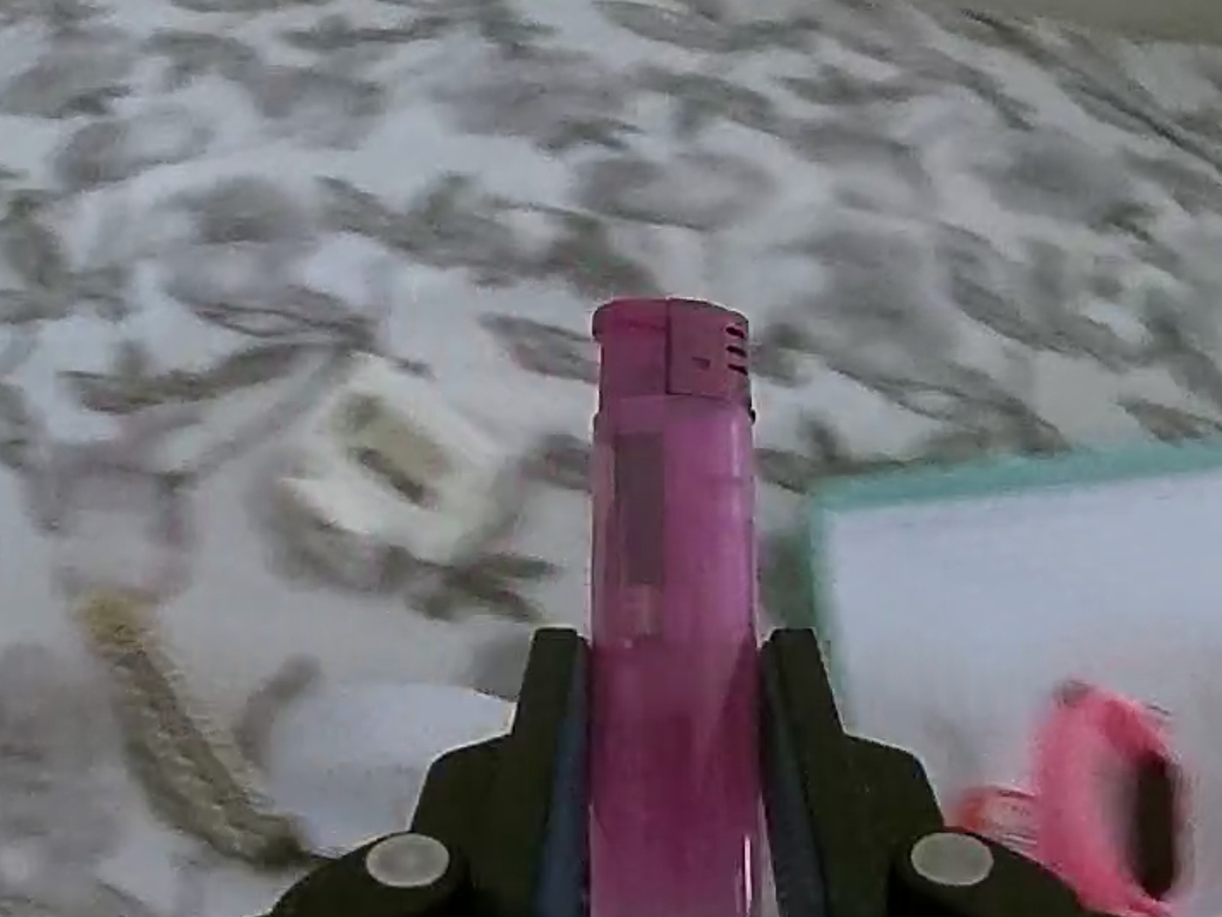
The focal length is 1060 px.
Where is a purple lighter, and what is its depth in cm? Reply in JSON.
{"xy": [670, 440], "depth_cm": 12.8}
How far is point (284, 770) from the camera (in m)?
0.20
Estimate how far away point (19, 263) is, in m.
0.32
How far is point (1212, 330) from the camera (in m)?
0.36
